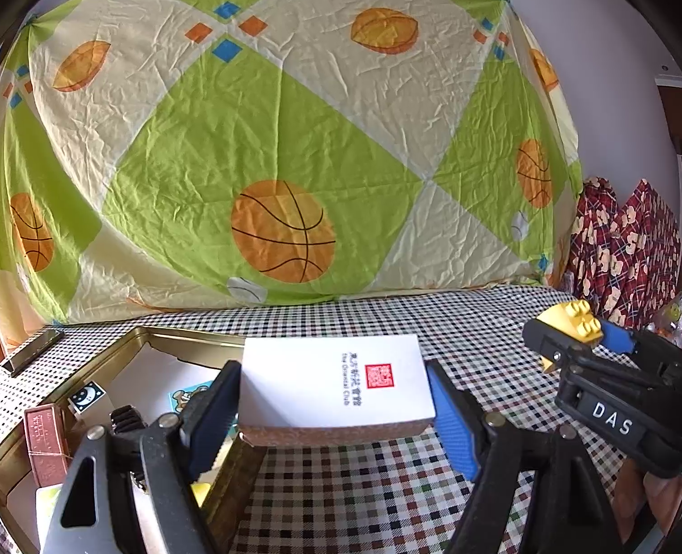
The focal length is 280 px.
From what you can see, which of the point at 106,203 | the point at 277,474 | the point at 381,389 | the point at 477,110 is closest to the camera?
the point at 381,389

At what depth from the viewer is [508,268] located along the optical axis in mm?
511

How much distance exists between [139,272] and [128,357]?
0.611 feet

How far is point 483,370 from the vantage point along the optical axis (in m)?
0.27

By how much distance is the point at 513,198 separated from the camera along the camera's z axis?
47.6 cm

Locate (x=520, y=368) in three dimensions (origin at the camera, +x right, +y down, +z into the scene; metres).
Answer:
(0.217, 0.105, 0.266)

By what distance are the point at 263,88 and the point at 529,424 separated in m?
0.52

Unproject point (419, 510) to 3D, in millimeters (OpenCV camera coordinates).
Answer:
(53, 149, 125)

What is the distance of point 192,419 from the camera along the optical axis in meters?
0.07

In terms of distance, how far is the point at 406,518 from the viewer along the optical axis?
120 millimetres

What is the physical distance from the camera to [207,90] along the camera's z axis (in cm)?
30.2

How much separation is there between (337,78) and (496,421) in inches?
17.78

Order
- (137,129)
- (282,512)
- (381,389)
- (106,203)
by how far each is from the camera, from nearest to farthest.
(381,389) < (282,512) < (137,129) < (106,203)

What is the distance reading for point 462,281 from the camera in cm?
49.6

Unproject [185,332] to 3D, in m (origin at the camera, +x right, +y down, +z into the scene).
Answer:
(-0.169, 0.058, 0.262)

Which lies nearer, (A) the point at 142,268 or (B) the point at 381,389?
(B) the point at 381,389

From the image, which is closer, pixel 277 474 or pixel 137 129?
pixel 277 474

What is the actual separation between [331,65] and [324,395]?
446 mm

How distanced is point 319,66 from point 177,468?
1.544 feet

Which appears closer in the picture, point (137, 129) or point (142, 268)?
point (137, 129)

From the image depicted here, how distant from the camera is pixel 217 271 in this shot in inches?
15.50

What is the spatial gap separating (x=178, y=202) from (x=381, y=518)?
16.91 inches

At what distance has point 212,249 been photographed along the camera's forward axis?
37.4cm
